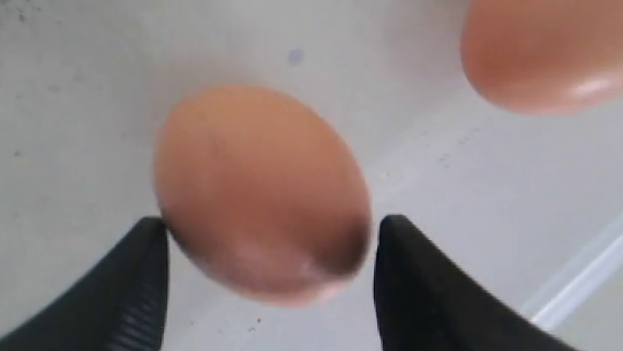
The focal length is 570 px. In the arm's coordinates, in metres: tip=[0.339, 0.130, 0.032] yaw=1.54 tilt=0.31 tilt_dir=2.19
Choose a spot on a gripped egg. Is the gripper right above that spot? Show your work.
Gripped egg: at (259, 187)
Going straight down, the gripper lands at: (276, 256)
Error right in the image ≈ -0.007 m
Error up in the image ≈ 0.019 m
Image right, in the arm's axes = (cos(yaw), sin(yaw)) = (cos(1.54), sin(1.54)) = (0.031, 1.000)
Image up, in the arm's axes = (-sin(yaw), cos(yaw)) = (-1.000, 0.031)
Move = error right × image right + error up × image up = -0.007 × (0.031, 1.000) + 0.019 × (-1.000, 0.031) = (-0.019, -0.006) m
Target = tip + move = (0.339, 0.130) + (-0.019, -0.006) = (0.320, 0.124) m
Distance to move = √((-0.019)² + (-0.006)²) = 0.01992 m
Lined up (within 0.02 m)? 0.01992 < 0.02, so yes
